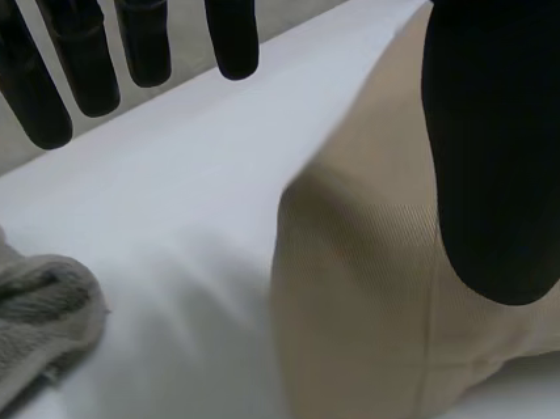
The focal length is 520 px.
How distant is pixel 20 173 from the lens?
537mm

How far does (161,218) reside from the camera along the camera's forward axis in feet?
1.03

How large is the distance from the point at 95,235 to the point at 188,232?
7.4cm

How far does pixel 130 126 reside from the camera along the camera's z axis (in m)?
0.54

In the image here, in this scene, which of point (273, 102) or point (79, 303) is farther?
point (273, 102)

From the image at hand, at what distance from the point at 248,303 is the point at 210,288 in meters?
0.02

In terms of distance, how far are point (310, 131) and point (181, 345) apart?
0.627 ft

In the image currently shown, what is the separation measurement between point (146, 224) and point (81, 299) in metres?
0.09

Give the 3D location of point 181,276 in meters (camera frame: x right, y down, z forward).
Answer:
(-0.049, 0.034, 0.254)

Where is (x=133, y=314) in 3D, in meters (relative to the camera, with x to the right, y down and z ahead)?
(-0.070, 0.050, 0.238)

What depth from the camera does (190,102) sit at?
53.6 centimetres

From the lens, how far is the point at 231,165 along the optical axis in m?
0.35

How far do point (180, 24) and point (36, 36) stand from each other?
0.17 meters

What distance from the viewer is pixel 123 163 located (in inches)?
17.14

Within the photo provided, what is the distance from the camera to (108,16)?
0.58 meters

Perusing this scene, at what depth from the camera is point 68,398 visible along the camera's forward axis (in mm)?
205

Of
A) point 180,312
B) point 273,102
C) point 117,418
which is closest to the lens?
point 117,418

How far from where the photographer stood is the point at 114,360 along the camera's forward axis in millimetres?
218

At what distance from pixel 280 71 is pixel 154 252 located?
29.9 centimetres

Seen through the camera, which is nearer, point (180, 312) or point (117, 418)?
point (117, 418)

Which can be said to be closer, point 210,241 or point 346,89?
point 210,241

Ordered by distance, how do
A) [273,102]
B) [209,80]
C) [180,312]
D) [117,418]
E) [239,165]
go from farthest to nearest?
1. [209,80]
2. [273,102]
3. [239,165]
4. [180,312]
5. [117,418]

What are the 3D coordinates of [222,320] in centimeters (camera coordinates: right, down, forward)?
(-2.5, 4.8, 22.2)
